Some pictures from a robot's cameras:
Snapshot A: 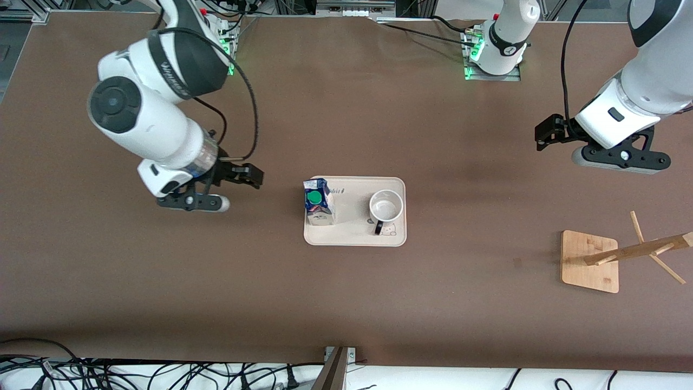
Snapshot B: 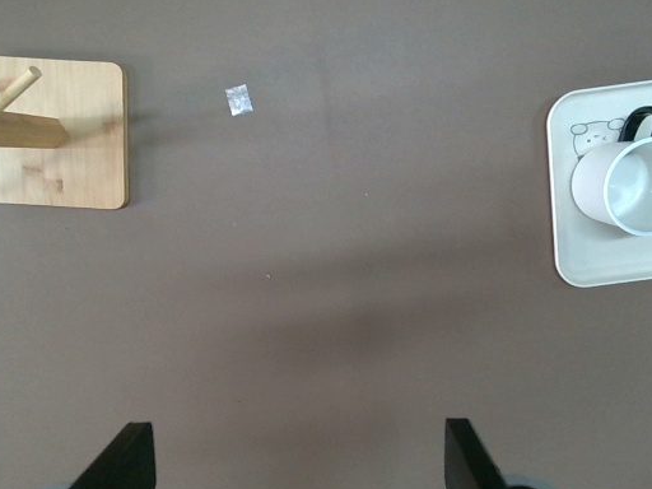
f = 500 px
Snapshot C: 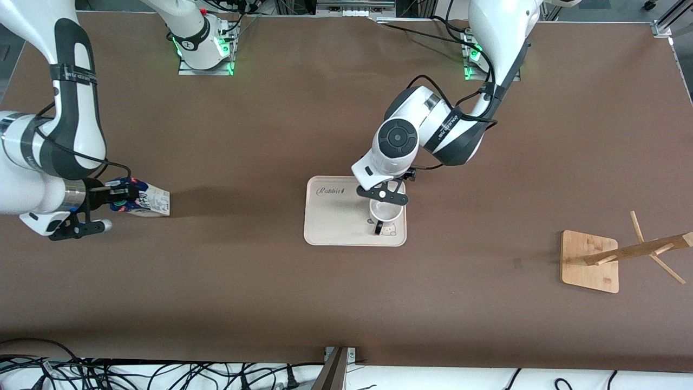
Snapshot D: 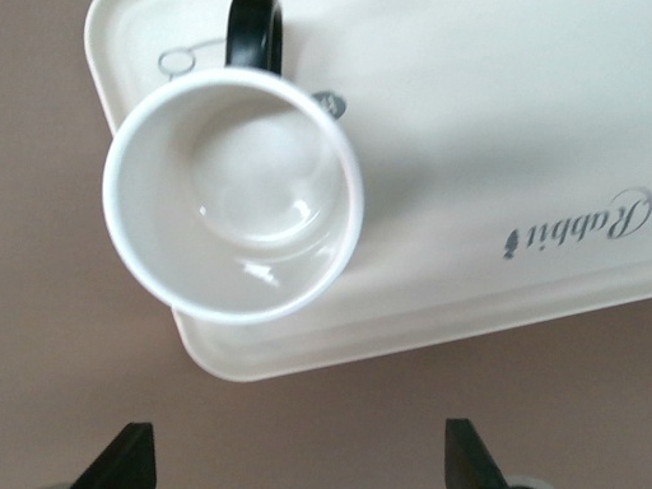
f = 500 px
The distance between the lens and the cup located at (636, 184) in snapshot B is 54 cm.
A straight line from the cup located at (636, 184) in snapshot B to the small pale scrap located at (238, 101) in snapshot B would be 45 cm long.
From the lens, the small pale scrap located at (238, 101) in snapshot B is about 55 cm away.
